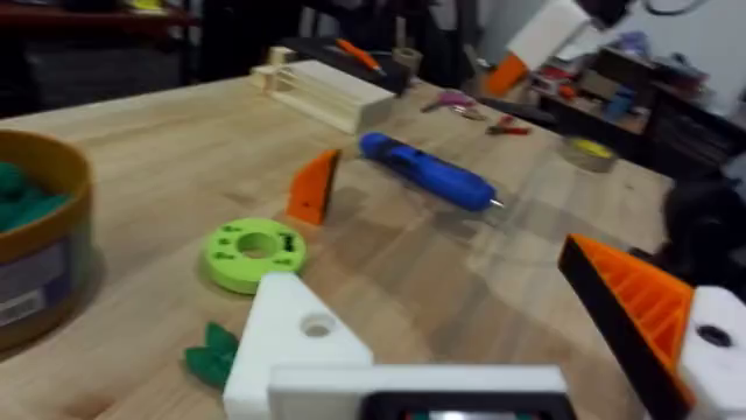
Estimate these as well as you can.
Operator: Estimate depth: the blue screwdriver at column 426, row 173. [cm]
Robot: 56.0 cm, roughly.
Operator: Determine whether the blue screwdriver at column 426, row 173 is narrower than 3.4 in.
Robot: yes
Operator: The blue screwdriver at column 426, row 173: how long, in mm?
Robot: It's 214 mm long.
